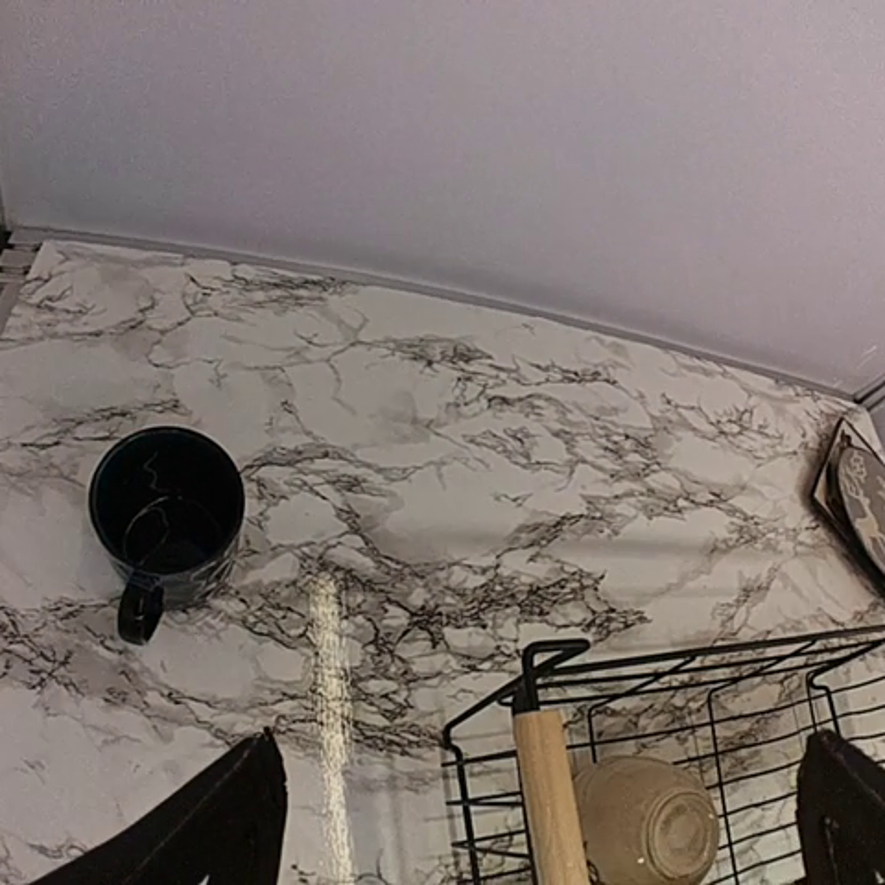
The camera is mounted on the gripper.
- If fog creeps into the image from the bottom edge, which of the mug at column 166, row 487 or the handle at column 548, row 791 is swallowed first?
- the handle
- Rotate the picture so its left edge becomes the top. Is the mug now below or above the handle?
- above
- Which direction should a lid resting on the handle be shifted in the image to cover the mug instead, left or right?
- left
- With y measured upward from the image's bottom edge, which of the mug or the handle comes first when sorting by y ascending?
- the handle
- If the gripper traveled in a straight line from the camera to each object, which trip would be shorter, the handle or the mug?
- the handle
